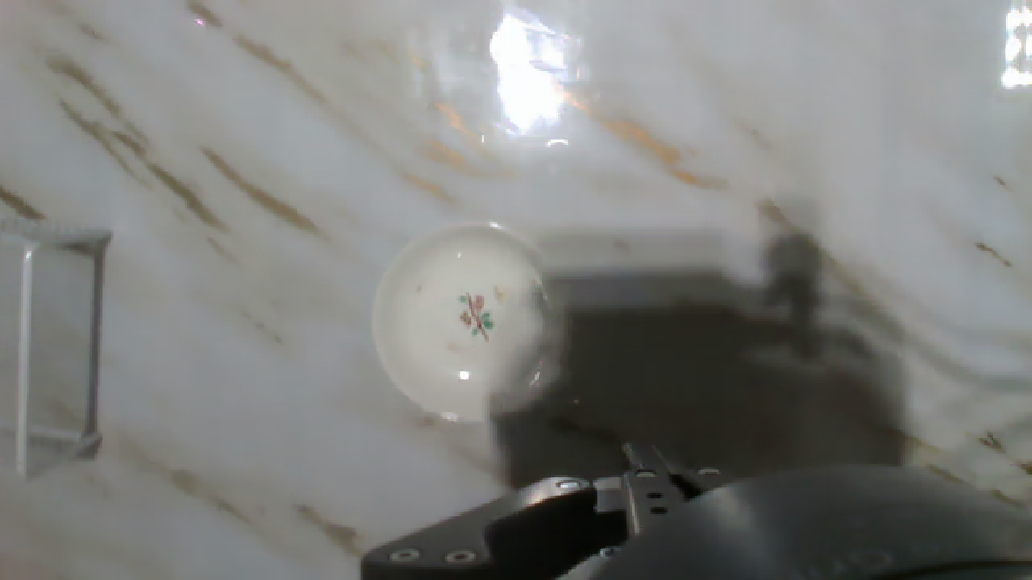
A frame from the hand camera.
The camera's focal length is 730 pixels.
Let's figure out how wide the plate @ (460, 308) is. roughly 3.7 inches
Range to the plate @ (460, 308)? roughly 15.2 inches
